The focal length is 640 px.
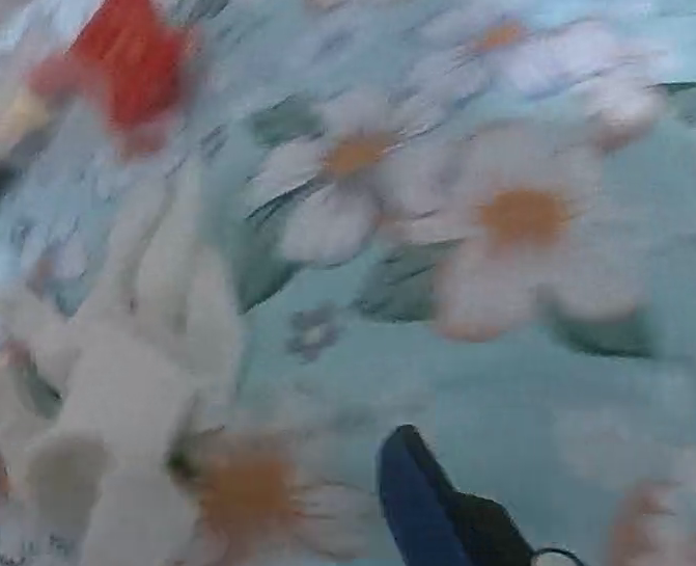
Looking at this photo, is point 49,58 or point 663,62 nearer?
point 663,62

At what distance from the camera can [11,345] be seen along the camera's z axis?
23.8 centimetres

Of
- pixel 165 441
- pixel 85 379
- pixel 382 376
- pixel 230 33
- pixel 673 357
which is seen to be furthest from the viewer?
pixel 230 33

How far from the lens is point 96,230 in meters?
0.25

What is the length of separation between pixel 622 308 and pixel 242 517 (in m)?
0.11

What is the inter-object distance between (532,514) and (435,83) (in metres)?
0.13

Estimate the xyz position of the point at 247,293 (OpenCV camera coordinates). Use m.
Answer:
(-0.031, 0.003, 0.193)

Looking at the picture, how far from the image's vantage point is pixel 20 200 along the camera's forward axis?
0.30 meters

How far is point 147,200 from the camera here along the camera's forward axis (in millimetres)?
241

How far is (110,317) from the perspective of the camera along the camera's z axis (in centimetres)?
21.8

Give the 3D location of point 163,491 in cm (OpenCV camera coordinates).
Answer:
(-5.1, 6.1, 17.2)

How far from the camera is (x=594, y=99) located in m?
0.17

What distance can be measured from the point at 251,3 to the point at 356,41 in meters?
0.08

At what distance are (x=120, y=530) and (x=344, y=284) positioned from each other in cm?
9.8

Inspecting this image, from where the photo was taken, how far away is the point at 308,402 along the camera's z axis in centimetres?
16.6

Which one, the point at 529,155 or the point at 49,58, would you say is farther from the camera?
the point at 49,58

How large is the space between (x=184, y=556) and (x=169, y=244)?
0.11 m

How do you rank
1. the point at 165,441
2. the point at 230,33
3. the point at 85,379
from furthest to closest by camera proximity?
the point at 230,33
the point at 85,379
the point at 165,441

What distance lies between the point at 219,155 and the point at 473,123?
97mm

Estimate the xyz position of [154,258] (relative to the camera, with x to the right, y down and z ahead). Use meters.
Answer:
(-0.069, -0.009, 0.223)

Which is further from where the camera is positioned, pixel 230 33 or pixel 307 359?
pixel 230 33

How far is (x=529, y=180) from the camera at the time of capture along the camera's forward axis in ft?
0.55

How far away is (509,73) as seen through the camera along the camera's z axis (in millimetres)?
188
